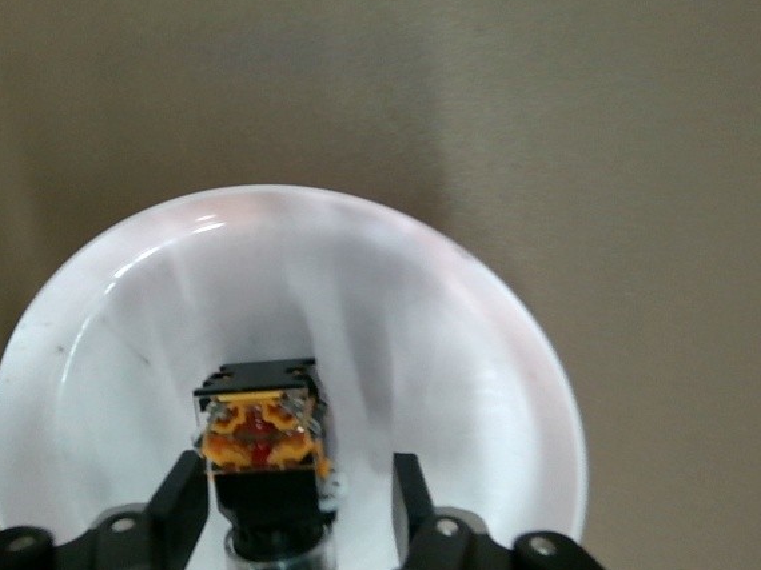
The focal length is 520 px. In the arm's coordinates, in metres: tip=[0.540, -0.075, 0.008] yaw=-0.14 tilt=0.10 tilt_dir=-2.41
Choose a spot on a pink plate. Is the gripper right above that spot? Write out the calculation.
Pink plate: at (467, 317)
Spot straight below the gripper: (303, 479)
Error right in the picture ≈ 0.051 m
Error up in the picture ≈ 0.052 m
Picture right, in the arm's axes = (cos(yaw), sin(yaw)) = (cos(-0.14), sin(-0.14)) = (0.990, -0.140)
Picture up, in the arm's axes = (-sin(yaw), cos(yaw)) = (0.140, 0.990)
Move = error right × picture right + error up × picture up = 0.051 × (0.990, -0.140) + 0.052 × (0.140, 0.990) = (0.058, 0.044) m
Target = tip + move = (0.540, -0.075) + (0.058, 0.044) = (0.598, -0.031) m
Length of the move = √(0.058² + 0.044²) = 0.073 m
Lined up (within 0.02 m)? 0.073 ≥ 0.02, so no
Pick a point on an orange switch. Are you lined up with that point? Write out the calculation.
Orange switch: at (261, 450)
Spot straight below the gripper: (303, 479)
Error right in the picture ≈ -0.010 m
Error up in the picture ≈ 0.018 m
Picture right, in the arm's axes = (cos(yaw), sin(yaw)) = (cos(-0.14), sin(-0.14)) = (0.990, -0.140)
Picture up, in the arm's axes = (-sin(yaw), cos(yaw)) = (0.140, 0.990)
Move = error right × picture right + error up × picture up = -0.010 × (0.990, -0.140) + 0.018 × (0.140, 0.990) = (-0.007, 0.019) m
Target = tip + move = (0.540, -0.075) + (-0.007, 0.019) = (0.533, -0.056) m
Length of the move = √((-0.007)² + 0.019²) = 0.02025 m
Lined up (within 0.02 m)? 0.02025 ≥ 0.02, so no
